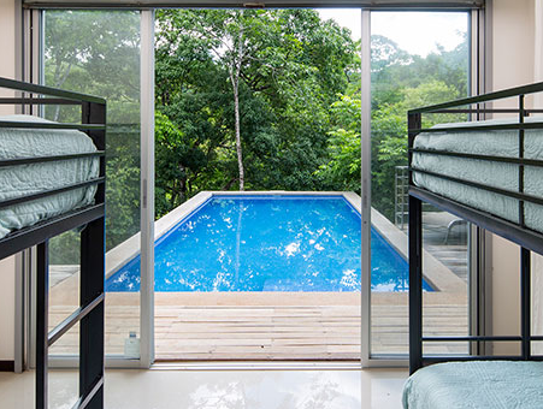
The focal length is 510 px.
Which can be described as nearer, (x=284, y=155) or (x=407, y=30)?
(x=407, y=30)

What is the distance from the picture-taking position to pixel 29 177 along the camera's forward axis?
4.04 ft

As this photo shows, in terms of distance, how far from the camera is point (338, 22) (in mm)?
8628

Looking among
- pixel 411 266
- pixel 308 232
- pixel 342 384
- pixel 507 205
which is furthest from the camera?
pixel 308 232

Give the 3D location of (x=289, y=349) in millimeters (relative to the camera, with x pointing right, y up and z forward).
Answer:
(114, -911, 3247)

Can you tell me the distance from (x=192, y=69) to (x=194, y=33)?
578 mm

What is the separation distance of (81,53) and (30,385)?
1870 mm

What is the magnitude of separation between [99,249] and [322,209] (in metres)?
6.57

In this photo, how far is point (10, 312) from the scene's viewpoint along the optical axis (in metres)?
2.95

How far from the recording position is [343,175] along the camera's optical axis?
8628 millimetres

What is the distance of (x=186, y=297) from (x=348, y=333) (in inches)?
60.7

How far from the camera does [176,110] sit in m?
8.46

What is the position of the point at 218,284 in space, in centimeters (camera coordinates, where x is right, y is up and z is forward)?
(-65, -98, 631)

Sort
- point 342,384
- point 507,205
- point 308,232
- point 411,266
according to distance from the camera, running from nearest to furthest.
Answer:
point 507,205, point 411,266, point 342,384, point 308,232

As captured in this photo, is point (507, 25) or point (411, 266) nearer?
point (411, 266)

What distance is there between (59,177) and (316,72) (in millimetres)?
7718

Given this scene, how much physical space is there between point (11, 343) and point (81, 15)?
6.34 ft

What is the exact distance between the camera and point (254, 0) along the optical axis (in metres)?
2.85

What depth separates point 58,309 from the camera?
2998 mm

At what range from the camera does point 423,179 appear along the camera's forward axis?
1999 millimetres

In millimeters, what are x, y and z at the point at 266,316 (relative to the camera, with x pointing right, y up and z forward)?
(-36, -840, 3855)

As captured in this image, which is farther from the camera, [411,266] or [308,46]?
[308,46]

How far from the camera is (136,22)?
2.92 m
